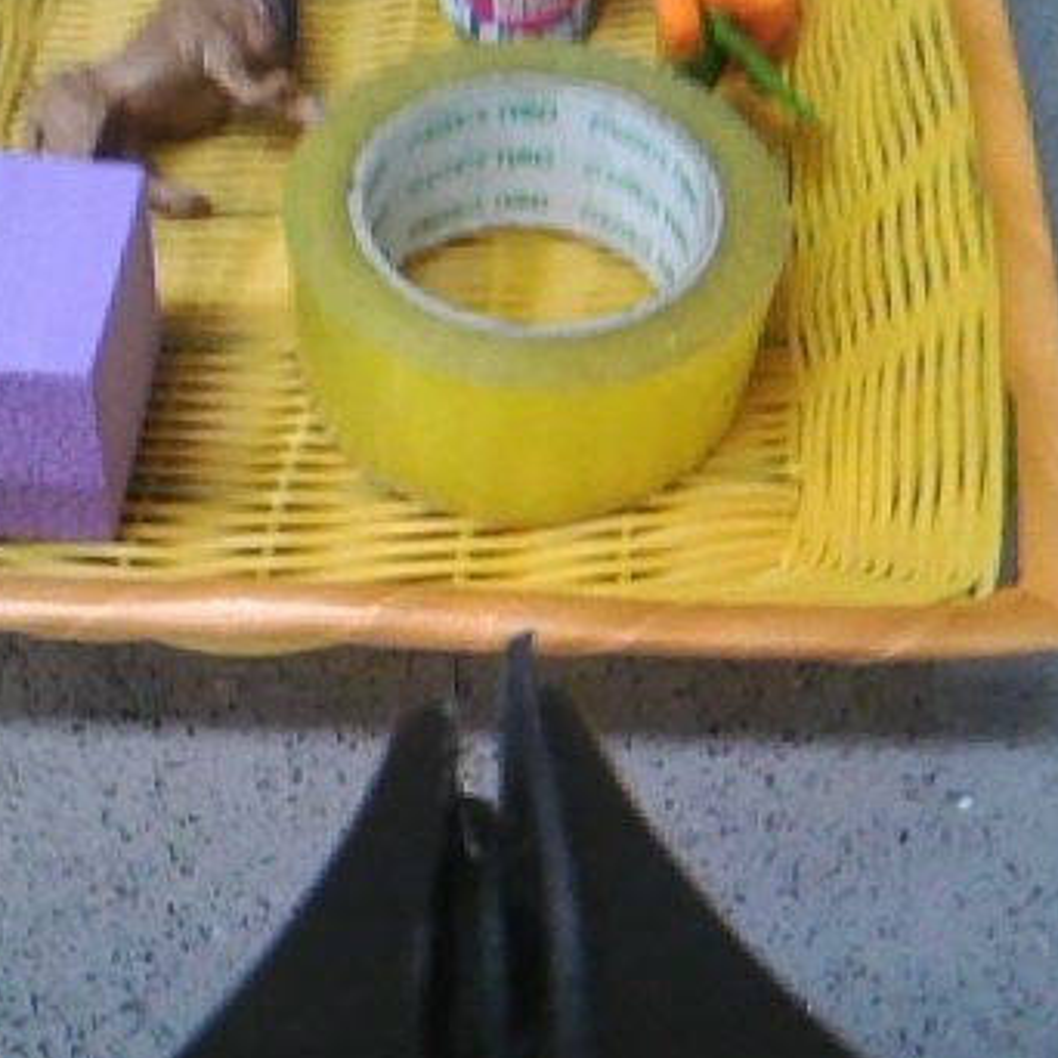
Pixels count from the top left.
Pick right or left: where is the yellow basket at pixel (889, 505) relative to the tape in the photo?
[A] right [B] left
Answer:
A
Quick check: is the tape more than 0.2 m wide?
[A] Yes [B] No
Answer:
B
